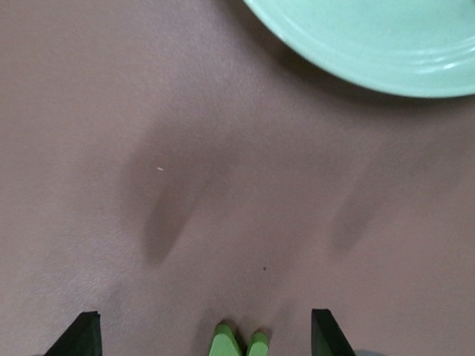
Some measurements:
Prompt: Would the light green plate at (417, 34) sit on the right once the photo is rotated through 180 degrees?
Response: No

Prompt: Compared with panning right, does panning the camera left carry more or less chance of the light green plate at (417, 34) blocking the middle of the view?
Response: Less

